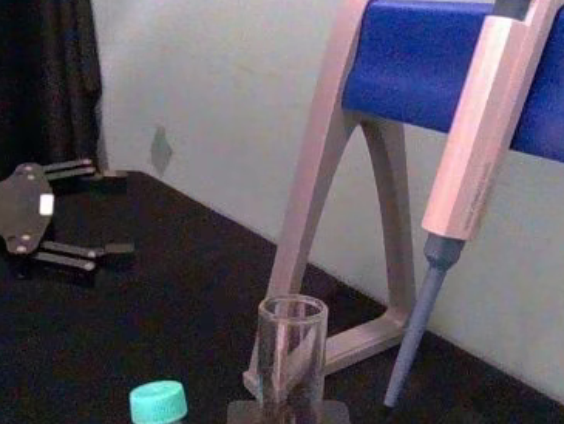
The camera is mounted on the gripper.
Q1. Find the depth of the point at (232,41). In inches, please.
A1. 26.6 in.

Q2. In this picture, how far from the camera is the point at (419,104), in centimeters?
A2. 33.9 cm.

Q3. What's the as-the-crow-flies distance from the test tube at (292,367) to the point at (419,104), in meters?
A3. 0.233 m.

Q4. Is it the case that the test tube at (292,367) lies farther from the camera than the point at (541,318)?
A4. No.

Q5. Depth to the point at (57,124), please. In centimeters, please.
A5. 95.7 cm.

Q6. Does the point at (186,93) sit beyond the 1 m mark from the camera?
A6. No.

